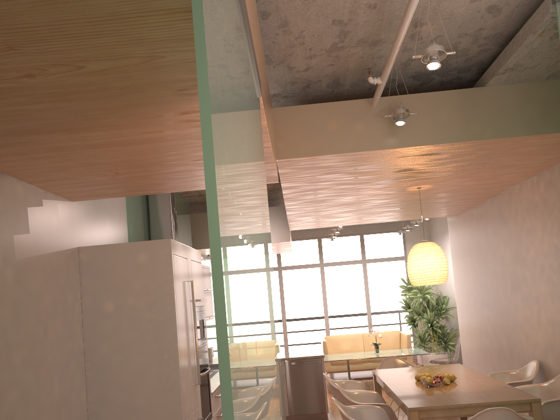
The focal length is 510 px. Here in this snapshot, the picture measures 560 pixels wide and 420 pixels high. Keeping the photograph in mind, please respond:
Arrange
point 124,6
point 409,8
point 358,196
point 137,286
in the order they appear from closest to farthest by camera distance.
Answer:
point 124,6 → point 409,8 → point 137,286 → point 358,196

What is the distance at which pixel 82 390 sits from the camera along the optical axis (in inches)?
145

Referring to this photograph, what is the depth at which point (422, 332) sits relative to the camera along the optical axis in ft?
36.7

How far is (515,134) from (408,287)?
8.18 metres

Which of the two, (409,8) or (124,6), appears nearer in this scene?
(124,6)

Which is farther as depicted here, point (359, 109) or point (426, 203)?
point (426, 203)

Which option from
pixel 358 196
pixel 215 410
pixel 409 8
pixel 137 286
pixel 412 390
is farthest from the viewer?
pixel 358 196

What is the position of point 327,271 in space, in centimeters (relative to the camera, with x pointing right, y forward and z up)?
(115, 1236, -148)

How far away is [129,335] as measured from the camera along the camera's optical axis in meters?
3.79

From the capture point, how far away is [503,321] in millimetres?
6361

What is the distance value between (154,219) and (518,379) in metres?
4.45

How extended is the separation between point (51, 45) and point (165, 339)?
8.47 feet

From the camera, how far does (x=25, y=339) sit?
3.01 m

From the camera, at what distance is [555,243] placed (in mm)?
5017

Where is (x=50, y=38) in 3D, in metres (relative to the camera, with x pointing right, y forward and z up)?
(-0.71, 1.63, 0.52)

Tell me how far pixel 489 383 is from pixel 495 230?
239cm

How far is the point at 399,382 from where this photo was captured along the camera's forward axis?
5.05 meters

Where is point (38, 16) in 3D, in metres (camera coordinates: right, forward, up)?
(-0.69, 1.51, 0.55)

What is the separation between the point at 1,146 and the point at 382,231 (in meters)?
10.7

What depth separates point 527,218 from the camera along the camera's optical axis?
5.58 meters

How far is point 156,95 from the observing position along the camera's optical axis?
83.8 inches

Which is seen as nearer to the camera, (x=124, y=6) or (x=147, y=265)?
(x=124, y=6)

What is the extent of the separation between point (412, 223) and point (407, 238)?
376 millimetres
